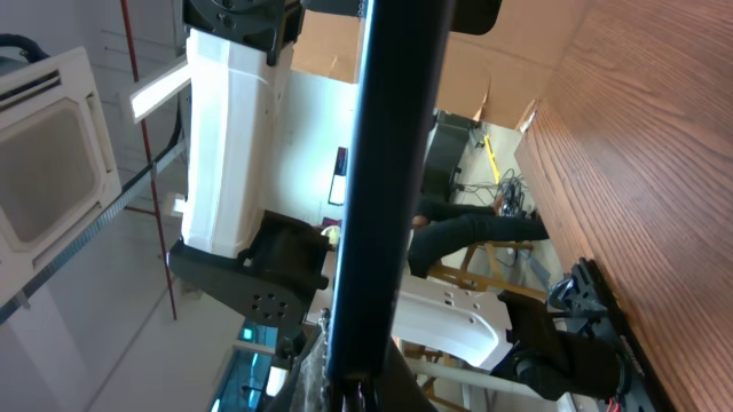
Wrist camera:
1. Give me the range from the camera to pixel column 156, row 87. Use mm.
3194 mm, roughly.
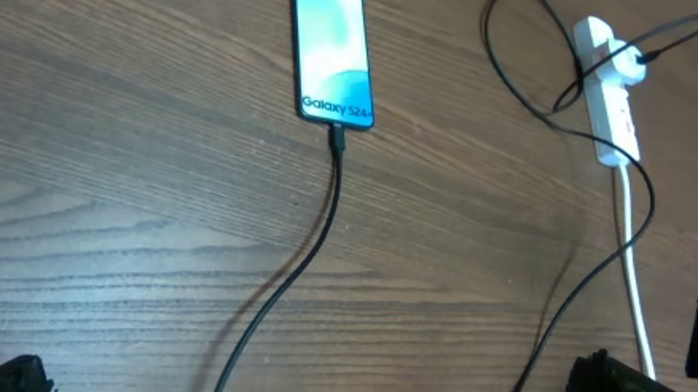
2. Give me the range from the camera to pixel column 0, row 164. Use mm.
289 mm, roughly.
